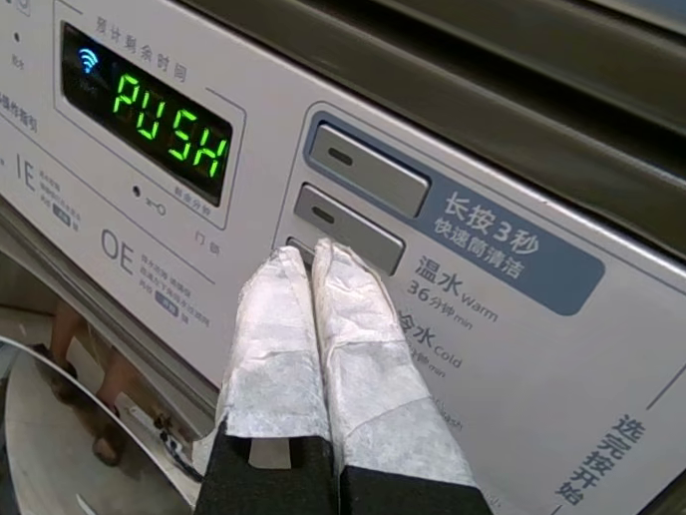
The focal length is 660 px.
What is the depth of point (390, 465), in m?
0.083
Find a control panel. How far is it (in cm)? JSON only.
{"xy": [412, 259], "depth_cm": 14.3}
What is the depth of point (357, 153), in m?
0.136
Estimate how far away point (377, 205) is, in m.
0.139
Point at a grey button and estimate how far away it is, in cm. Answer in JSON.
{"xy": [347, 227], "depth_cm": 14.4}
